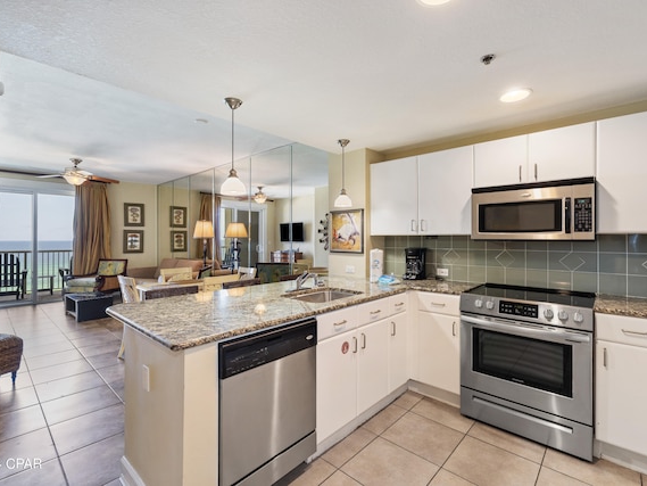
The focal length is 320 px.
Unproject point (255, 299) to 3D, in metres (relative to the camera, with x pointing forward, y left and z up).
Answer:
(2.24, 0.48, -0.40)

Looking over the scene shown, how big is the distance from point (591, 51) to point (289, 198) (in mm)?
4078

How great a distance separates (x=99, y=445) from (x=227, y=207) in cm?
461

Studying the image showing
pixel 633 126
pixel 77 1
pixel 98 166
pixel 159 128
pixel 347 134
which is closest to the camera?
pixel 77 1

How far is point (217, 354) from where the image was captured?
142 cm

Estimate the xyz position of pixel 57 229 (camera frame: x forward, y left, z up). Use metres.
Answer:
(6.53, 5.50, 0.28)

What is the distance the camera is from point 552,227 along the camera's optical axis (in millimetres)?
2313

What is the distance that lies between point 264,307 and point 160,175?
18.2ft

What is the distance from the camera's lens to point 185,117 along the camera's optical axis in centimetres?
329

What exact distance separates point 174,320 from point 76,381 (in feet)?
7.12

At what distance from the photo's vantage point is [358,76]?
76.7 inches

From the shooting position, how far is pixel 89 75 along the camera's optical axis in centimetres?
191

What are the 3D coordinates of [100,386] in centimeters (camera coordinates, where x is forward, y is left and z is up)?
(286, 202, -130)

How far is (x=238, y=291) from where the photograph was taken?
2.58 meters

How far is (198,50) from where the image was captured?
5.44 feet

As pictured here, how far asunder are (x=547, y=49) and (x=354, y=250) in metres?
2.33

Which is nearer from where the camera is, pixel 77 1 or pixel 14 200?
pixel 77 1

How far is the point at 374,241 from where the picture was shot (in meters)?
3.52

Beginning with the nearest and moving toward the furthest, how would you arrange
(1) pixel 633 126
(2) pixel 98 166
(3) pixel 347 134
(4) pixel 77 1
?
(4) pixel 77 1
(1) pixel 633 126
(3) pixel 347 134
(2) pixel 98 166

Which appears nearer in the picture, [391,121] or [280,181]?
[391,121]

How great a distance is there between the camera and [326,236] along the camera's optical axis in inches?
159

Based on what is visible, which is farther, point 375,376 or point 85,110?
point 85,110

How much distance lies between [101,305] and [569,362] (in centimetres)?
631
